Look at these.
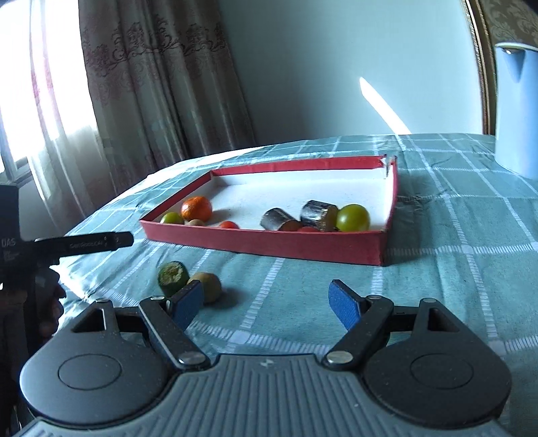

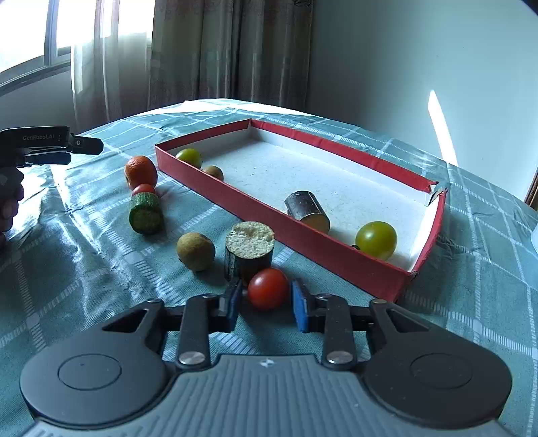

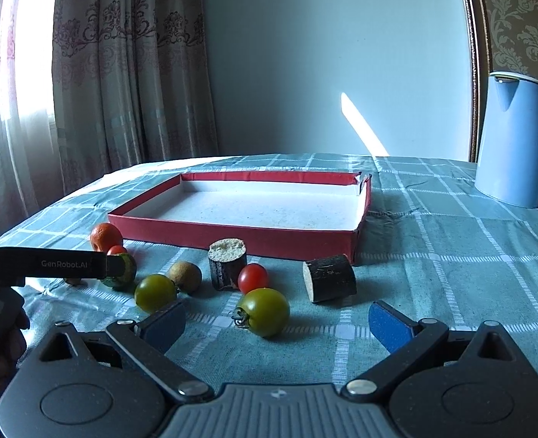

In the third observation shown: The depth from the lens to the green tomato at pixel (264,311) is 17.6 centimeters.
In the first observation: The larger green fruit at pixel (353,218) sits 21.8 centimeters from the camera.
